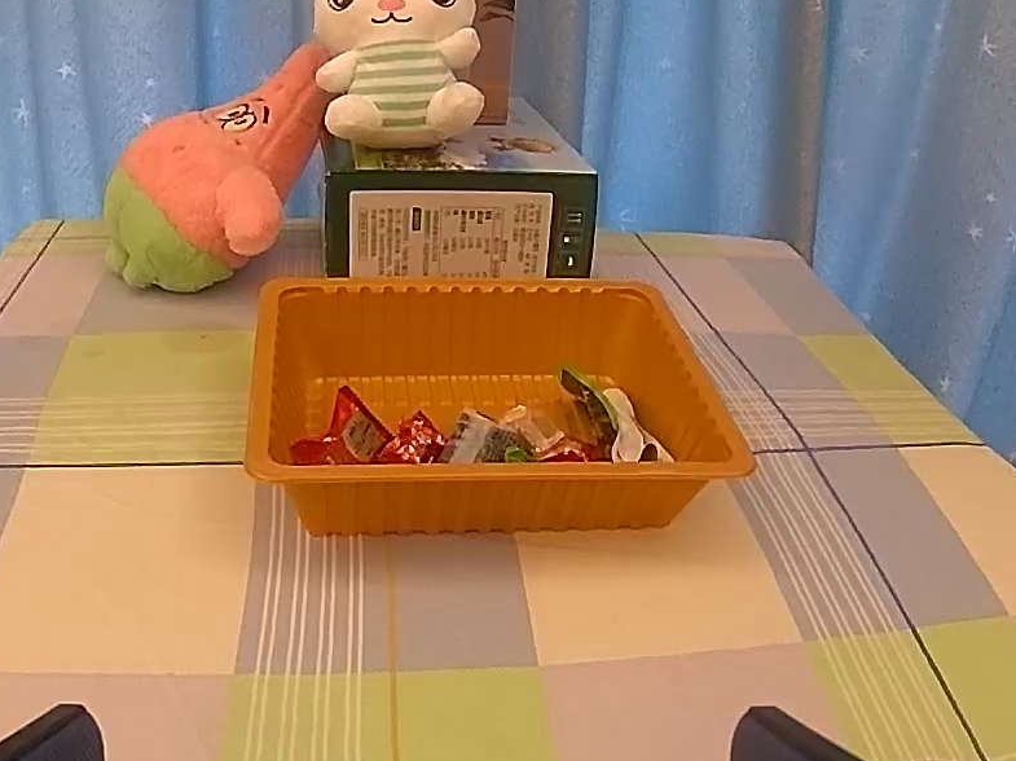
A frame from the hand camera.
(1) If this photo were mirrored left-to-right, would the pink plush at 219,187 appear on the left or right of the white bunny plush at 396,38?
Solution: Right
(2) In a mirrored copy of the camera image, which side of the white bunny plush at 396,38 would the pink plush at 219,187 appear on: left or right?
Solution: Right
